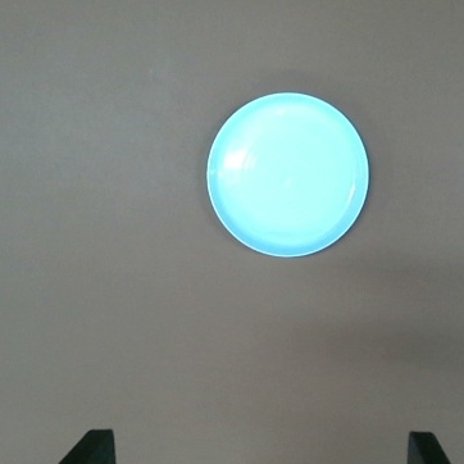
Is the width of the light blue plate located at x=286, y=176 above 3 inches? Yep
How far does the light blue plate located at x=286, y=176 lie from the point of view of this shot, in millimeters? Somewhere near 581 millimeters.
